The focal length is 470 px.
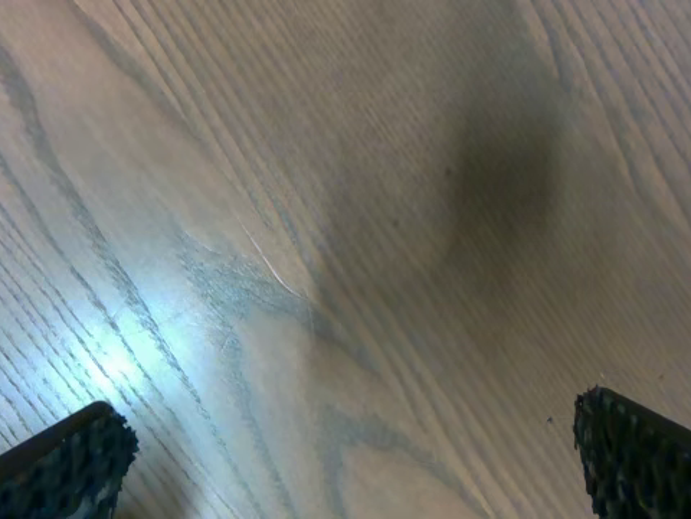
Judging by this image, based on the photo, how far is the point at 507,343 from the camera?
9.99 inches

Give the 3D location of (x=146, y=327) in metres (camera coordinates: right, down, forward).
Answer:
(-0.098, 0.034, 0.229)

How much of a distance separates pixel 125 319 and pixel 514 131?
8.98 inches

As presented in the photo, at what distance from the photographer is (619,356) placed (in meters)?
0.26

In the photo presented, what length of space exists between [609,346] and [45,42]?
13.32 inches

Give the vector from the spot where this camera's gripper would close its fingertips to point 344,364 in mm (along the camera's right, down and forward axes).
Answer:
(0, 20, 146)

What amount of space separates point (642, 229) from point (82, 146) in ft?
1.01

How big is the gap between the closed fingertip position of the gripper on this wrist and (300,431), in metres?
0.15

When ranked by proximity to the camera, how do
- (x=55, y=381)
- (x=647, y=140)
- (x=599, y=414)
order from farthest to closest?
(x=647, y=140)
(x=55, y=381)
(x=599, y=414)

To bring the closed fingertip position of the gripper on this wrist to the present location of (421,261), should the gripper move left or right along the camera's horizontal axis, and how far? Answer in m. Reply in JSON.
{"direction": "right", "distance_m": 0.041}

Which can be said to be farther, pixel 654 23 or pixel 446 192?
pixel 654 23

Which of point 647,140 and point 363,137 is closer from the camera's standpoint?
point 363,137

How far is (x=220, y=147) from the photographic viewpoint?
238mm

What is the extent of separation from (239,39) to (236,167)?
0.07 m

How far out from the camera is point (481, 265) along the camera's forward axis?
25.4 centimetres

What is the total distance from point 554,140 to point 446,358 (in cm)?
13.7

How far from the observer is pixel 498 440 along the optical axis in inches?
9.86

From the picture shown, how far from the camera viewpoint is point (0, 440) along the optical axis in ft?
0.71

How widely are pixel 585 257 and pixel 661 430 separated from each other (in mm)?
212

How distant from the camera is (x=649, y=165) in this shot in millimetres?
272

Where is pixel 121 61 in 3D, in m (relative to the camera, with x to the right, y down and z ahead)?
(-0.113, -0.100, 0.234)

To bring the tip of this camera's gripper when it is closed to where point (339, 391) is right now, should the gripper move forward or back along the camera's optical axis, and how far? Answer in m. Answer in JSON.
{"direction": "forward", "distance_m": 0.145}

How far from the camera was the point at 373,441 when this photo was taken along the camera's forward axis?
241mm

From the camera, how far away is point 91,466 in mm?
84

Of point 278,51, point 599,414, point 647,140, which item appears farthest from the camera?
point 647,140

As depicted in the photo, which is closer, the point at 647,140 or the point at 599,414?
the point at 599,414

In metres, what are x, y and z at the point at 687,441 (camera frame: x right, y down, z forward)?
(0.050, 0.027, 0.067)
